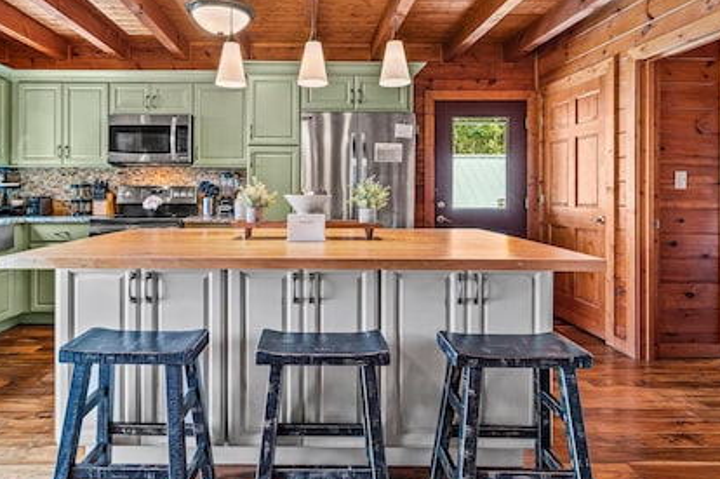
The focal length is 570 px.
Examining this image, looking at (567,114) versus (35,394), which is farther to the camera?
(567,114)

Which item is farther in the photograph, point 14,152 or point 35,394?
point 14,152

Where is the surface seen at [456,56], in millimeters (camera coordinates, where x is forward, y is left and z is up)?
(5311, -876, 1691)

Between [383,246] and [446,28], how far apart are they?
3.06m

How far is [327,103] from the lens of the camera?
4.99 m

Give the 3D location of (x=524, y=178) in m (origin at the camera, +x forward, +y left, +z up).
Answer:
(5.64, -1.54, 0.59)

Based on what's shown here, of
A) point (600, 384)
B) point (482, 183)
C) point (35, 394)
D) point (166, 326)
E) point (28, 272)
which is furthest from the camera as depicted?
point (482, 183)

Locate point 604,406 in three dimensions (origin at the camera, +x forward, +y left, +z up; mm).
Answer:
(3227, -1247, -852)

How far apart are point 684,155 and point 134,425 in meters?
3.80

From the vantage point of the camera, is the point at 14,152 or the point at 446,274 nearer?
the point at 446,274

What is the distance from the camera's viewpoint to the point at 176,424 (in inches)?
72.1

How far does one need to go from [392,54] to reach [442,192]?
2.59 meters

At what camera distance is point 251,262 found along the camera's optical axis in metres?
2.02

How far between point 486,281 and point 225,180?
138 inches

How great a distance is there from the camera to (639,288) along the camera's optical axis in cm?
415

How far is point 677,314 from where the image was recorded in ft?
13.8

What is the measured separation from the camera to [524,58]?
18.2ft

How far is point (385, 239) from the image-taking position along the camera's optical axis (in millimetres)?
2837

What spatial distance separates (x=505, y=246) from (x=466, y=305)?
0.35 m

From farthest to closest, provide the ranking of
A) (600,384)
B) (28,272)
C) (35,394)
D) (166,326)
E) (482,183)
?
(482,183) > (28,272) > (600,384) > (35,394) > (166,326)

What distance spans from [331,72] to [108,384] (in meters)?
3.56

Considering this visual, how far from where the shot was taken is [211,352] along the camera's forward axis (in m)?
2.27

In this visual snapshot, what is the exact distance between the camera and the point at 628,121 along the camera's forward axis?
4.12 metres
